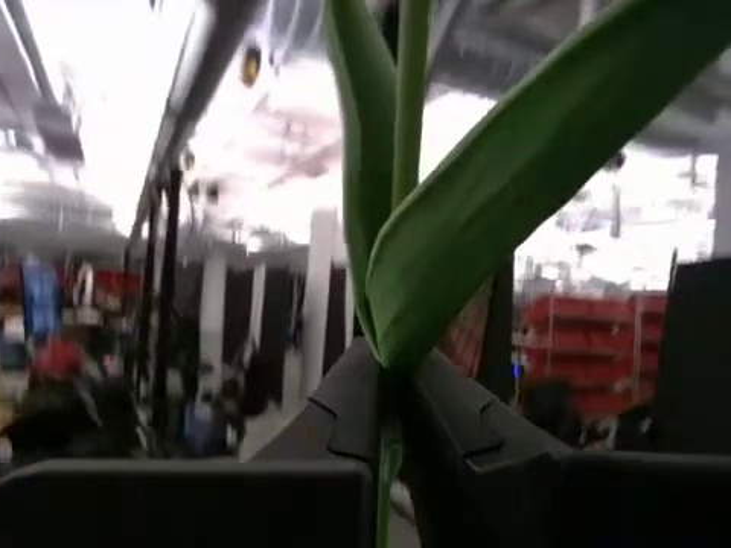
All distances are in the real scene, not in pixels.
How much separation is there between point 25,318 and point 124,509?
326.9 centimetres

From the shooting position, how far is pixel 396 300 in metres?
0.089

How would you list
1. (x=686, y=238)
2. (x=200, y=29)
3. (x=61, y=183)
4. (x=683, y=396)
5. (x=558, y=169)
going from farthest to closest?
(x=61, y=183) > (x=686, y=238) > (x=683, y=396) > (x=200, y=29) > (x=558, y=169)

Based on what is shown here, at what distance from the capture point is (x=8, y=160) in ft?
14.985

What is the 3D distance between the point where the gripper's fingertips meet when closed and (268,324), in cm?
535.0

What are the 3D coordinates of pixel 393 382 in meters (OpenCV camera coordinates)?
(0.005, 0.020, 0.090)

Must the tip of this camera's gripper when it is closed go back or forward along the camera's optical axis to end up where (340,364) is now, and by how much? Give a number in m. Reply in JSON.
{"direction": "back", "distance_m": 0.021}

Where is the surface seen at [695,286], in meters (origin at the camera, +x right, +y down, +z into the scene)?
(1.430, 0.057, 2.188)

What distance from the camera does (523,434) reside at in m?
0.066

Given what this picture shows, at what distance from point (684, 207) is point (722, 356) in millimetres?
2062

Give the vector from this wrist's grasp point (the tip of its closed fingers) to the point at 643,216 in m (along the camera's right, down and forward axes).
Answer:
(2.148, -0.463, 3.796)

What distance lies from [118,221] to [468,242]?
217.70 inches

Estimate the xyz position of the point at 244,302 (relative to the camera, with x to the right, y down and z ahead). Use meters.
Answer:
(-1.306, 0.303, 5.260)

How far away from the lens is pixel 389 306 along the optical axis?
3.57 inches

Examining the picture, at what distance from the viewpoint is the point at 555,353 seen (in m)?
4.841

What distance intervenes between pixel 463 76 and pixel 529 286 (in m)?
2.611

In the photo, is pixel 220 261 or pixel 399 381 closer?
pixel 399 381

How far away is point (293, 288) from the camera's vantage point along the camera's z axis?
5.426 meters

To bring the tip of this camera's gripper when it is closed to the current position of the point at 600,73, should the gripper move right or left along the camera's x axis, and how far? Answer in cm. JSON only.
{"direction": "right", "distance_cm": 3.0}

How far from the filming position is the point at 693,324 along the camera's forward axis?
2.155 meters

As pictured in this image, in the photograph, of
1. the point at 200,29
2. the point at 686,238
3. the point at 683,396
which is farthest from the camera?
the point at 686,238

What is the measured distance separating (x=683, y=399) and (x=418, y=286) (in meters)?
2.480

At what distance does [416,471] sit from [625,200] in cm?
447.7

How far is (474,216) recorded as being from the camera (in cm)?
8.3

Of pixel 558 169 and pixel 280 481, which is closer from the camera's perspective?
pixel 280 481

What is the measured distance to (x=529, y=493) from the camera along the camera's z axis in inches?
1.77

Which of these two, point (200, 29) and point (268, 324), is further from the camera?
point (268, 324)
